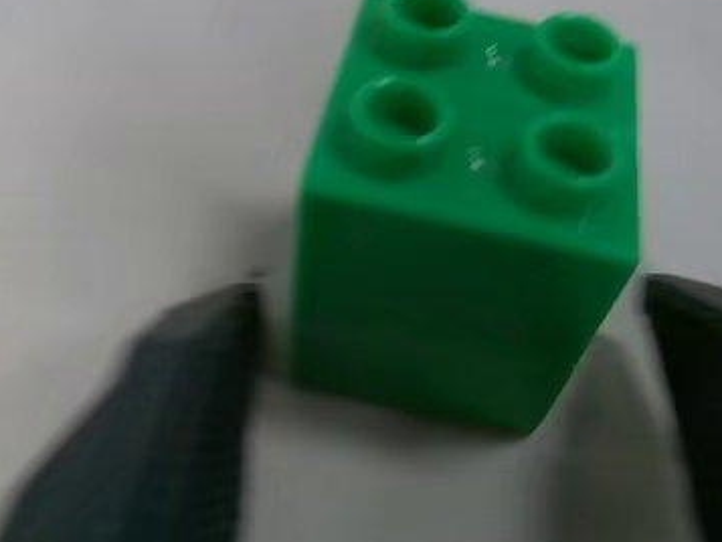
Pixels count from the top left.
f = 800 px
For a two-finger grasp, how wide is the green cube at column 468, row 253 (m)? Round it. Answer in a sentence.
From the image, the width of the green cube at column 468, row 253 is estimated at 0.03 meters.

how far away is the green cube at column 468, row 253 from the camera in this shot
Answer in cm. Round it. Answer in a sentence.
The distance between the lens and the green cube at column 468, row 253 is 8 centimeters.

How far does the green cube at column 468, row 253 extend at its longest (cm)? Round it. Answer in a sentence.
The maximum extent of the green cube at column 468, row 253 is roughly 5 centimeters.

